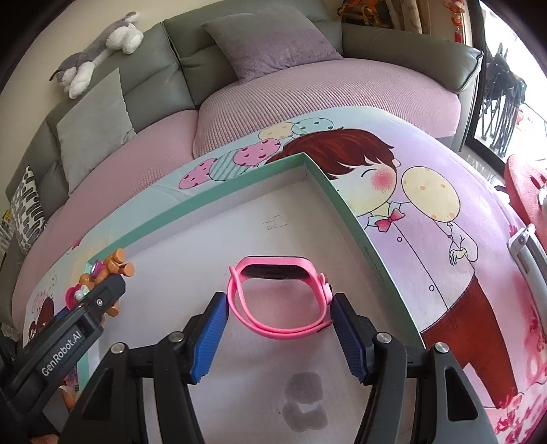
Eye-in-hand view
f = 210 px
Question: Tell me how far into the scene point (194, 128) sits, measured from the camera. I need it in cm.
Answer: around 51.6 centimeters

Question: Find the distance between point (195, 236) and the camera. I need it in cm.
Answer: around 19.1 centimeters

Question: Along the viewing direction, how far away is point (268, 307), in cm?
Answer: around 14.0 centimeters

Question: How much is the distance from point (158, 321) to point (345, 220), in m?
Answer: around 0.174 meters

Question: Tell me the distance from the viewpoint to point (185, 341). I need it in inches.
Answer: around 2.8 inches

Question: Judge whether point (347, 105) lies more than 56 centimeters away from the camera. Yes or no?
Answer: no

